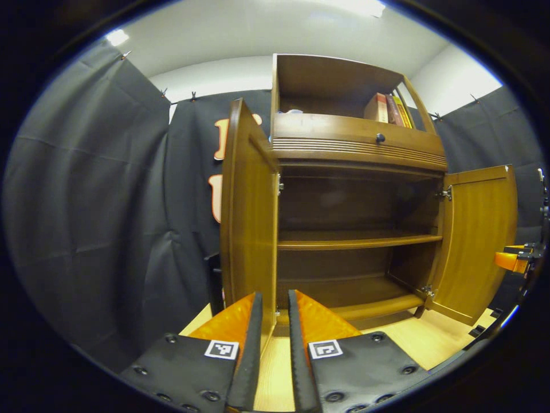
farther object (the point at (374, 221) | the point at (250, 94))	the point at (250, 94)
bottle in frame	no
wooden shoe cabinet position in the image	(360, 149)
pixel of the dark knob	(380, 138)
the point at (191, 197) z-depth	1010 mm
